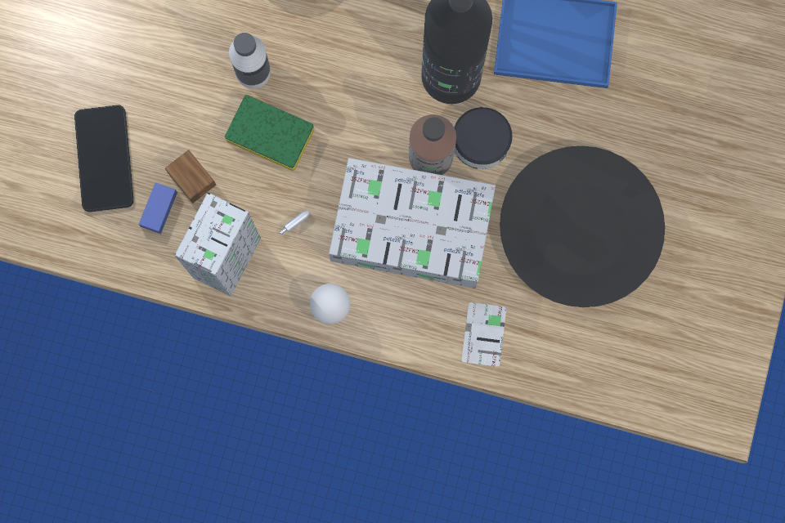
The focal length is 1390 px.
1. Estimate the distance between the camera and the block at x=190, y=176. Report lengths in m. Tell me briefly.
1.98 metres.
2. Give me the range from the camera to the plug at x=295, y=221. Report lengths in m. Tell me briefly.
Its depth is about 1.99 metres.
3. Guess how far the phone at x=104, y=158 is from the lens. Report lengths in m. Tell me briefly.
The phone at x=104, y=158 sits about 2.01 metres away.
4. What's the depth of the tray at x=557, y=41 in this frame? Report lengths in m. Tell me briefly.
About 2.05 metres from the camera.
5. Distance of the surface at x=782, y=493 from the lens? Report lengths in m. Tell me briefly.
I'd say 2.56 metres.
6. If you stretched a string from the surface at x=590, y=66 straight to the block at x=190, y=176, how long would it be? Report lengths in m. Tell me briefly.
Roughly 0.60 metres in a straight line.
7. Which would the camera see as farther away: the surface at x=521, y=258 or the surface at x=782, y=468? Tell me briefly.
The surface at x=782, y=468 is more distant.
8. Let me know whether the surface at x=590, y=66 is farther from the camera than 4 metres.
no
